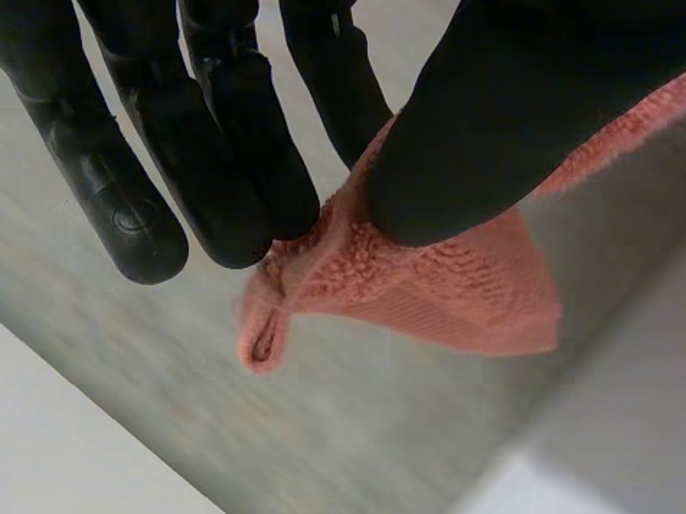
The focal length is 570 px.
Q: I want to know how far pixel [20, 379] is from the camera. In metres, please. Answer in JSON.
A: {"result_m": 0.52}
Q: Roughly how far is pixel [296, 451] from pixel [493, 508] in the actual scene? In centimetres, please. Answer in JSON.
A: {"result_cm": 19}
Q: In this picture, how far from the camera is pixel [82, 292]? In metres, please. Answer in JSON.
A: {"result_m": 0.57}
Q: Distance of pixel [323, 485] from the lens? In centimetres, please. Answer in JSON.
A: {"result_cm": 57}
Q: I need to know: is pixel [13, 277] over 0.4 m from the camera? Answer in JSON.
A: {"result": true}
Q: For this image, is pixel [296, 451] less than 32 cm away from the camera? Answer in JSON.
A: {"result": false}
